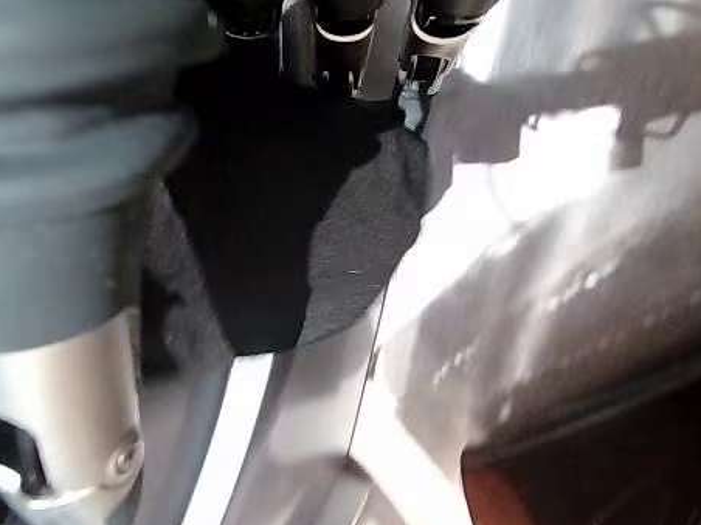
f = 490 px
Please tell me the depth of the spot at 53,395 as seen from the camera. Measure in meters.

0.060 meters

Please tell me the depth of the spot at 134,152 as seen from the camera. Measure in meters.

0.052 meters

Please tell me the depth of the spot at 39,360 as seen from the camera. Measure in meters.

0.056 meters

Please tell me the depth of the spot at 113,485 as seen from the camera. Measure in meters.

0.073 meters

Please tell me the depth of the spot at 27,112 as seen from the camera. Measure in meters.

0.044 meters

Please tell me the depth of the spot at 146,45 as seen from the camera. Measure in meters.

0.047 meters

